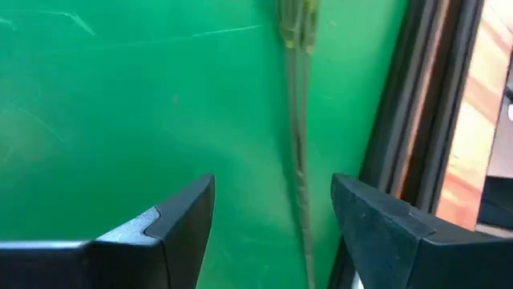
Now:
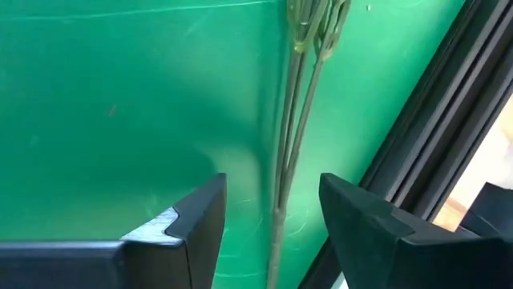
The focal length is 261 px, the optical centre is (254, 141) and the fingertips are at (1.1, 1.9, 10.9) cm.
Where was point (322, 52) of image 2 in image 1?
[306, 47]
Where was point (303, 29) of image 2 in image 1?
[290, 33]
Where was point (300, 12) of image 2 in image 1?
[286, 21]
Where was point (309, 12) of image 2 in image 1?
[292, 20]
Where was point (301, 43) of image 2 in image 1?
[291, 42]
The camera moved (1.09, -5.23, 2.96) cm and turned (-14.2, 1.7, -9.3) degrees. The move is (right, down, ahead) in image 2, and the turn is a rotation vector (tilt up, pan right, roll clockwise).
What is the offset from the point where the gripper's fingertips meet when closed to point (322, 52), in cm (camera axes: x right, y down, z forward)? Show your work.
Same point in image 1: (306, 47)
Lens distortion: small
With the camera's turn undone = (306, 47) rotated by (14.2, -1.7, 9.3) degrees = (326, -23)
Shift in y = -23 - 52 = -75 px
Pixels from centre = -23 - 141 = -164 px
Depth = (focal length × move down - pixels from centre × move ahead) / shift = (261 × (-5.23) - (-164) × 2.96) / (-75) = (-1365.03 - (-485.44)) / (-75) = -879.59 / (-75) = 11.7 cm
Right of the camera = (x - centre x) × depth / focal length = (322 - 254) × 11.7 / 261 = 3.0 cm
Down from the camera = (y - centre y) × depth / focal length = (52 - 141) × 11.7 / 261 = -4.0 cm
From the fingertips = (right, down, depth) - fingertips = (3.0, -4.0, 11.7) - (1.1, 1.9, 10.9) = (1.9, -5.9, 0.8) cm
Is that point where the fingertips would close? no
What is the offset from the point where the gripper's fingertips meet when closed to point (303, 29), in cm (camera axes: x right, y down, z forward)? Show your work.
Same point in image 1: (290, 33)
Lens distortion: small
With the camera's turn undone = (290, 33) rotated by (14.2, -1.7, 9.3) degrees = (312, -44)
Shift in y = -44 - 29 = -73 px
Pixels from centre = -44 - 141 = -185 px
Depth = (focal length × move down - pixels from centre × move ahead) / shift = (261 × (-5.23) - (-185) × 2.96) / (-73) = (-1365.03 - (-547.6)) / (-73) = -817.43 / (-73) = 11.2 cm
Right of the camera = (x - centre x) × depth / focal length = (303 - 254) × 11.2 / 261 = 2.1 cm
Down from the camera = (y - centre y) × depth / focal length = (29 - 141) × 11.2 / 261 = -4.8 cm
From the fingertips = (right, down, depth) - fingertips = (2.1, -4.8, 11.2) - (1.1, 1.9, 10.9) = (1.0, -6.7, 0.3) cm
Is that point where the fingertips would close? no
